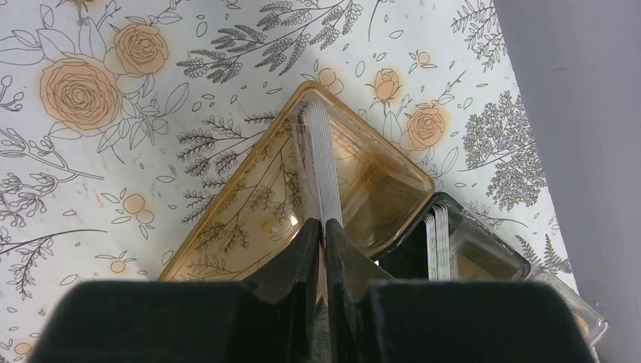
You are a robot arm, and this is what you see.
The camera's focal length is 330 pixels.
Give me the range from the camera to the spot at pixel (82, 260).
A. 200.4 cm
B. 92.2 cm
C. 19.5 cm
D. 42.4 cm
C. 19.5 cm
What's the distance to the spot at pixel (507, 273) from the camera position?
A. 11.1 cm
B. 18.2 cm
B. 18.2 cm
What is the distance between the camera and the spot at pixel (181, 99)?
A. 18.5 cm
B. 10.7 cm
A. 18.5 cm
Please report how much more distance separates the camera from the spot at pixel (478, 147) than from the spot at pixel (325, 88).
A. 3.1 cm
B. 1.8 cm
A. 3.1 cm
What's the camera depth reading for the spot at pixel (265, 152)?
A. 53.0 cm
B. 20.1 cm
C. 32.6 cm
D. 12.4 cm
B. 20.1 cm
